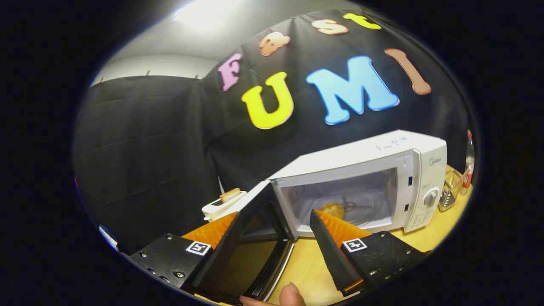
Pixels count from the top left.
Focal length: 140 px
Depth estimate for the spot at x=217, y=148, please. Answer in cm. approx. 88.8 cm
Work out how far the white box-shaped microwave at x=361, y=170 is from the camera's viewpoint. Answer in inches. approx. 8.0 in
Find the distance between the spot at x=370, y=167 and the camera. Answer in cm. approx. 19.6 cm
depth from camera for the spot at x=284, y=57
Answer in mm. approx. 541 mm
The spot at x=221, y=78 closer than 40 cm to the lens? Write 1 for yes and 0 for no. 0
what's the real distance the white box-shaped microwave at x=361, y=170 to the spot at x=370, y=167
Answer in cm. approx. 1.7 cm
